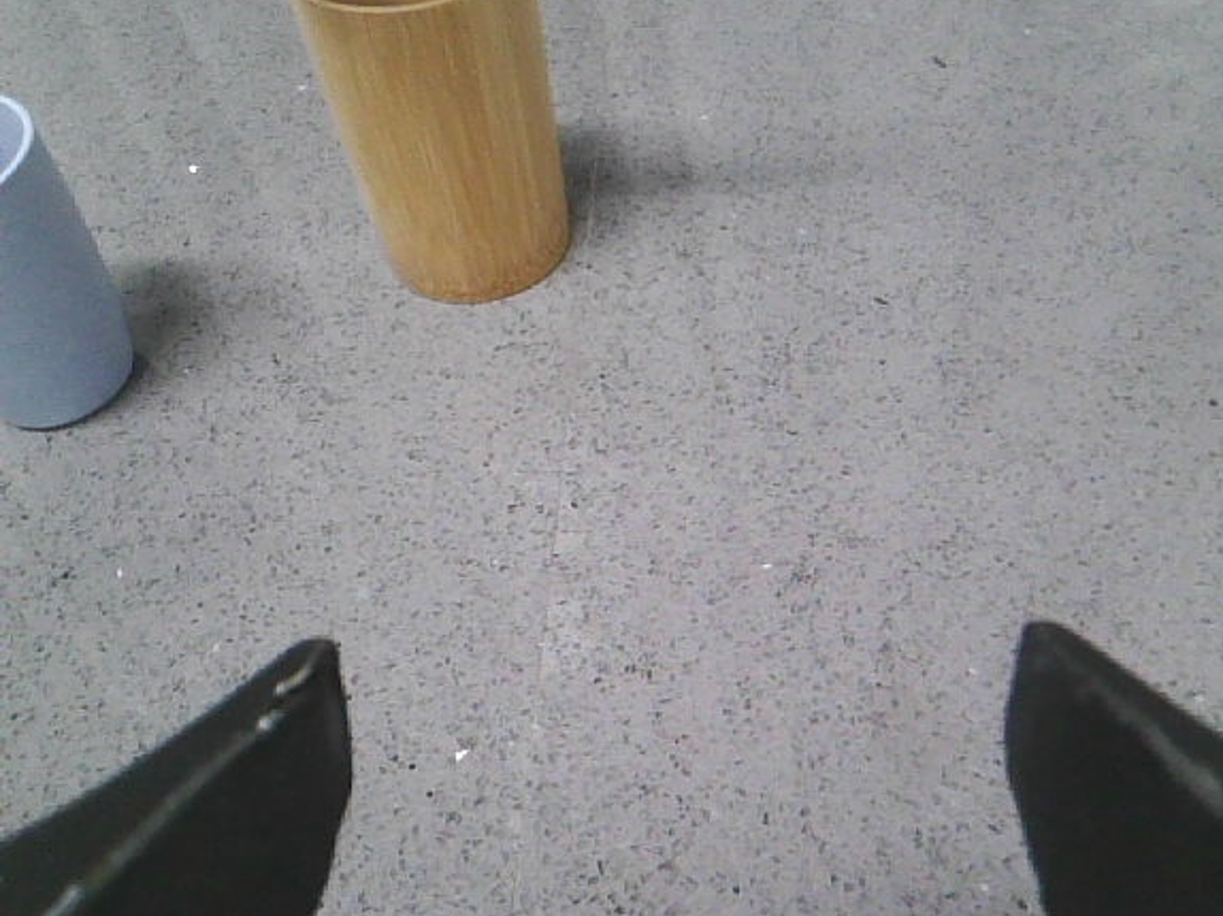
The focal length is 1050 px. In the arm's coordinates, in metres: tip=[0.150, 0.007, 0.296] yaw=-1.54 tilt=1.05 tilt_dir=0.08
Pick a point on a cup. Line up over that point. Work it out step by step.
Cup: pixel (64, 324)
Where the gripper would land: below the picture
Error right in the picture ≈ -0.230 m
Error up in the picture ≈ 0.216 m
Picture right, in the arm's axes = (cos(yaw), sin(yaw)) = (cos(-1.54), sin(-1.54)) = (0.031, -1.000)
Picture up, in the arm's axes = (-sin(yaw), cos(yaw)) = (1.000, 0.031)
Move = error right · picture right + error up · picture up = -0.230 · (0.031, -1.000) + 0.216 · (1.000, 0.031) = (0.209, 0.237) m
New position = tip + move = (0.150, 0.007) + (0.209, 0.237) = (0.359, 0.244) m
Length of the move = √(0.209² + 0.237²) = 0.316 m
Already lined up (within 0.02 m)? 0.316 ≥ 0.02, so no
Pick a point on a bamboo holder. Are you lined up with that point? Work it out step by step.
Bamboo holder: pixel (433, 64)
Where the gripper would land: below the picture
Error right in the picture ≈ -0.088 m
Error up in the picture ≈ 0.264 m
Picture right, in the arm's axes = (cos(yaw), sin(yaw)) = (cos(-1.54), sin(-1.54)) = (0.031, -1.000)
Picture up, in the arm's axes = (-sin(yaw), cos(yaw)) = (1.000, 0.031)
Move = error right · picture right + error up · picture up = -0.088 · (0.031, -1.000) + 0.264 · (1.000, 0.031) = (0.261, 0.096) m
New position = tip + move = (0.150, 0.007) + (0.261, 0.096) = (0.411, 0.103) m
Length of the move = √(0.261² + 0.096²) = 0.278 m
Lined up (within 0.02 m)? 0.278 ≥ 0.02, so no
